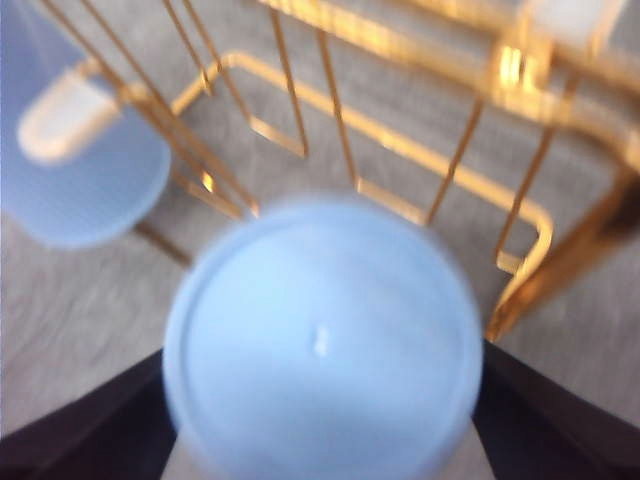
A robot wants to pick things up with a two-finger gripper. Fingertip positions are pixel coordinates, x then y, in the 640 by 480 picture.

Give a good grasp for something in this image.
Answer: [[475, 167], [565, 221]]

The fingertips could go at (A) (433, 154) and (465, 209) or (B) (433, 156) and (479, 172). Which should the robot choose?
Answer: B

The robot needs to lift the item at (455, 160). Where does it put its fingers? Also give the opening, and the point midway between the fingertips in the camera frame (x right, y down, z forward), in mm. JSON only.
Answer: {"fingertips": [[413, 155], [495, 186]], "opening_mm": 46, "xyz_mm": [67, -37, 244]}

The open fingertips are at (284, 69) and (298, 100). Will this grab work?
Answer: No

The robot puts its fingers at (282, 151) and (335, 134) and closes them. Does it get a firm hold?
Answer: No

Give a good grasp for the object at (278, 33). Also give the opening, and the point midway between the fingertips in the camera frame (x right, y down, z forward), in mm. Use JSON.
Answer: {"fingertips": [[271, 90], [311, 78]], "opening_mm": 26, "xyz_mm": [-23, -95, 280]}

